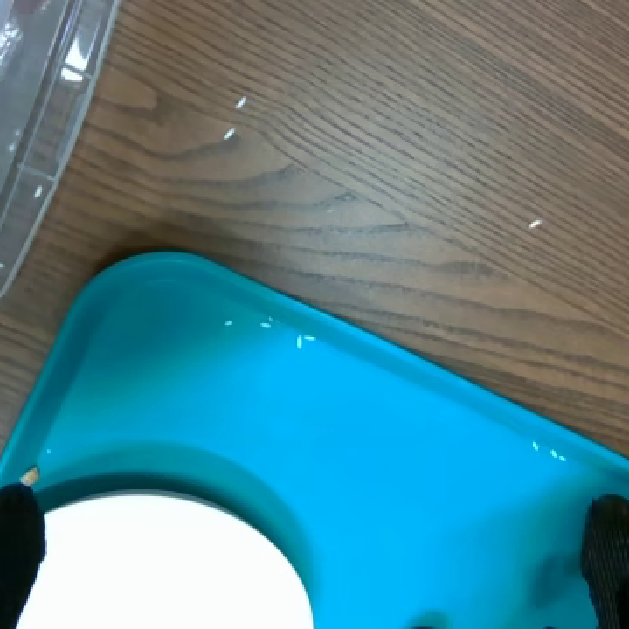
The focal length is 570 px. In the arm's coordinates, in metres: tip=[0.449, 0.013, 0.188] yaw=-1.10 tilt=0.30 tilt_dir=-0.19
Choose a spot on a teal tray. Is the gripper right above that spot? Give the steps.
Teal tray: at (217, 395)
Where the gripper would land: (240, 303)
Error right in the picture ≈ -0.011 m
Error up in the picture ≈ -0.048 m
Picture right, in the arm's axes = (cos(yaw), sin(yaw)) = (cos(-1.10), sin(-1.10)) = (0.454, -0.891)
Picture up, in the arm's axes = (-sin(yaw), cos(yaw)) = (0.891, 0.454)
Move = error right · picture right + error up · picture up = -0.011 · (0.454, -0.891) + (-0.048) · (0.891, 0.454) = (-0.048, -0.012) m
Goal = tip + move = (0.449, 0.013) + (-0.048, -0.012) = (0.401, 0.001) m
Distance to move = √((-0.048)² + (-0.012)²) = 0.049 m
Lined up (within 0.02 m)? 0.049 ≥ 0.02, so no
